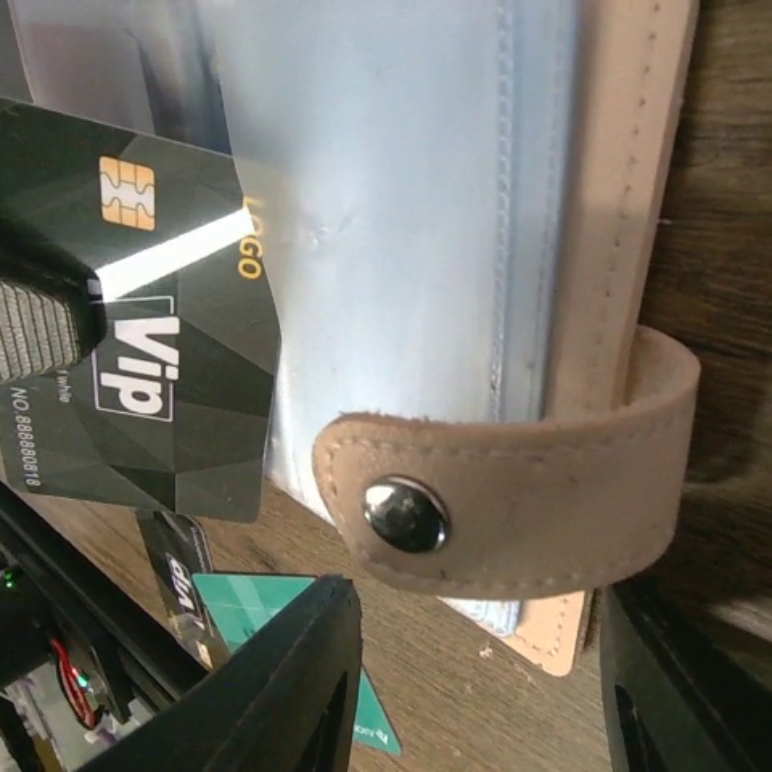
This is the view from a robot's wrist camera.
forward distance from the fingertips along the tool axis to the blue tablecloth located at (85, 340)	blue tablecloth not found
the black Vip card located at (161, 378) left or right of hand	left
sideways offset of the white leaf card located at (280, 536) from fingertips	can't see any white leaf card
